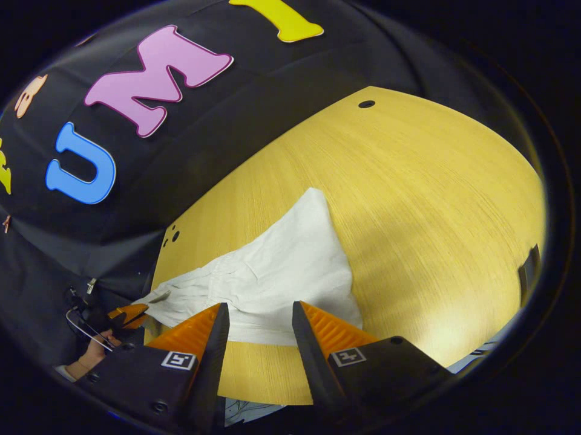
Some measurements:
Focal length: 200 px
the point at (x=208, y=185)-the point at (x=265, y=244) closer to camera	point at (x=265, y=244)
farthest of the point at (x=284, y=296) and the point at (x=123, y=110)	point at (x=123, y=110)
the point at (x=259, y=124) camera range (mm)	567
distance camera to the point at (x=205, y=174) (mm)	632
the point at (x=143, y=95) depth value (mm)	304
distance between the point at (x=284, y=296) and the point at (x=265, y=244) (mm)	112
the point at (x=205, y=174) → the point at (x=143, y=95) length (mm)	395
